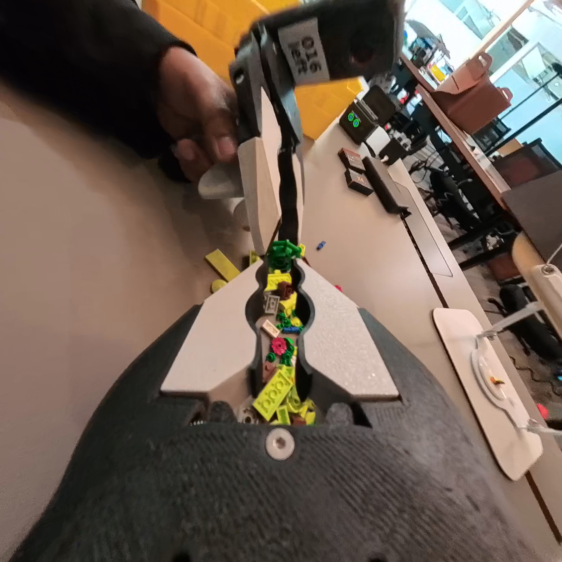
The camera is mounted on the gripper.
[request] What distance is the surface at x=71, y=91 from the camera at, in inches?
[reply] 7.9 inches.
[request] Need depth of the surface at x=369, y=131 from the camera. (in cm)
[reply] 52.2 centimetres.
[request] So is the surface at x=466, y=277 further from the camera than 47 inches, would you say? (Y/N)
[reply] Y.
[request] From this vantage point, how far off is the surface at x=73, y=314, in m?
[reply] 0.142 metres.
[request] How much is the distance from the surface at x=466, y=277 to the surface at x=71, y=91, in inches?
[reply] 136.1 inches.
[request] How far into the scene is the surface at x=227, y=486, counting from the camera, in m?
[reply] 0.044 metres.
